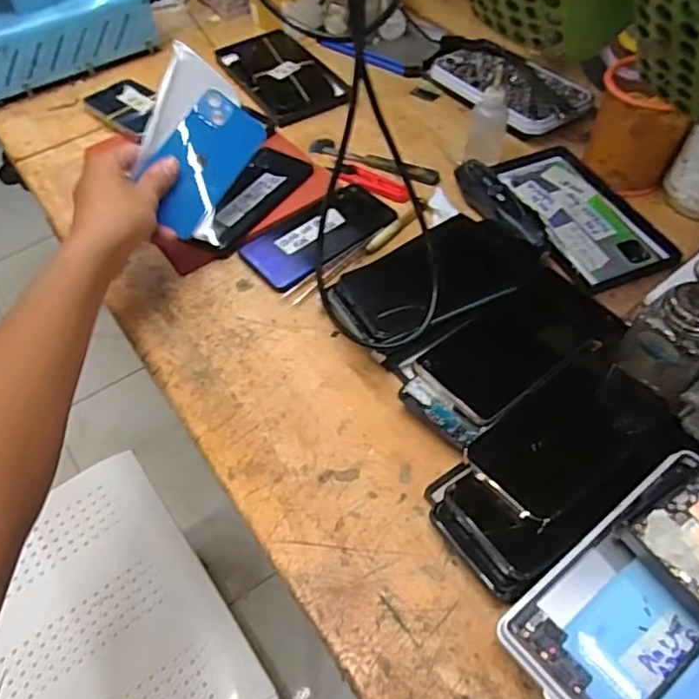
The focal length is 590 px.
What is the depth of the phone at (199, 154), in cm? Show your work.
Edges: (250, 114), (157, 222)
Physical size across the line of sight ≈ 13.1 cm
Apparent size = √((250 - 157)² + (222 - 114)²) = 143 px
Distance from the camera = focal length × physical size / apparent size = 590 × 13.1 / 143 = 54.0 cm
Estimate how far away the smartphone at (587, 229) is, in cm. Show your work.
Edges: (511, 160), (643, 278)
Physical size across the line of sight ≈ 17.4 cm
Apparent size = √((643 - 511)² + (278 - 160)²) = 177 px
Distance from the camera = focal length × physical size / apparent size = 590 × 17.4 / 177 = 58.0 cm
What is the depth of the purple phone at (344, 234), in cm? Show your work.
Edges: (256, 274), (380, 200)
Physical size across the line of sight ≈ 14.3 cm
Apparent size = √((380 - 256)² + (274 - 200)²) = 144 px
Distance from the camera = focal length × physical size / apparent size = 590 × 14.3 / 144 = 58.6 cm
